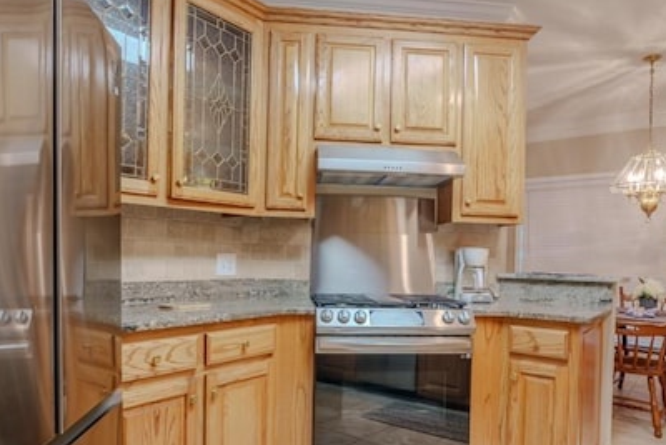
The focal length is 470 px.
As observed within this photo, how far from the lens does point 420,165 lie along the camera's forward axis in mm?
2313

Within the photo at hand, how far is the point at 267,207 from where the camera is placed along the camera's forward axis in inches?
95.0

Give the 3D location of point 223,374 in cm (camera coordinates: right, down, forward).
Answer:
(-44, 62, 186)

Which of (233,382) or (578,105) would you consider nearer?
(233,382)

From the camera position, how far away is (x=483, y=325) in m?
2.16

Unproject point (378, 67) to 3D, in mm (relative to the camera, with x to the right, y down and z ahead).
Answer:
(237, -799, 2513)

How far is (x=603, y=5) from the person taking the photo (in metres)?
2.83

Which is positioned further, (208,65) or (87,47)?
(208,65)

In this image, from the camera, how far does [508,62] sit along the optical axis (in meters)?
2.60

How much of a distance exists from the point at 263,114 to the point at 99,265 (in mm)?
1533

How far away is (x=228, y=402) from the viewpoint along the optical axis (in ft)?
6.19

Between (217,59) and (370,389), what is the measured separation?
1685 mm

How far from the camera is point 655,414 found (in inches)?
115

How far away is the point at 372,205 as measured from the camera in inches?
106

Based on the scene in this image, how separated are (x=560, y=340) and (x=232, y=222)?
1.74 m

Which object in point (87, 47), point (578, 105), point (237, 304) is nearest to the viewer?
point (87, 47)

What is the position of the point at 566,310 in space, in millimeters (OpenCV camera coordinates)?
(1094, 420, 2175)

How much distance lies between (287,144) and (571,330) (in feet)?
5.24

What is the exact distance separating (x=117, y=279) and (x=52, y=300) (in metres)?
0.37

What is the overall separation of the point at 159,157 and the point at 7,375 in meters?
1.43

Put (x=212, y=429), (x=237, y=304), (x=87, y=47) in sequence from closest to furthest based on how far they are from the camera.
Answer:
(x=87, y=47), (x=212, y=429), (x=237, y=304)

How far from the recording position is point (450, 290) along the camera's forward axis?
2.67 metres

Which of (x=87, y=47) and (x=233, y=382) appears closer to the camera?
(x=87, y=47)
